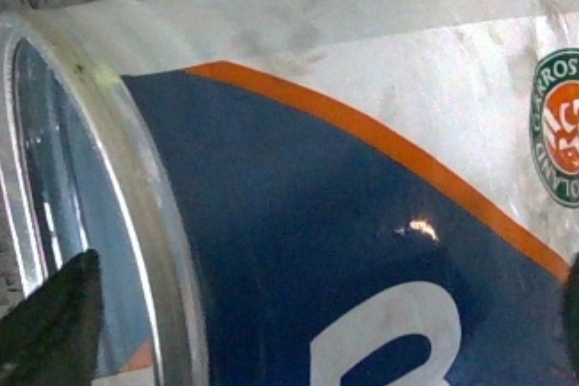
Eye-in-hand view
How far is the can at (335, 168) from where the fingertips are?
Approximately 19 mm

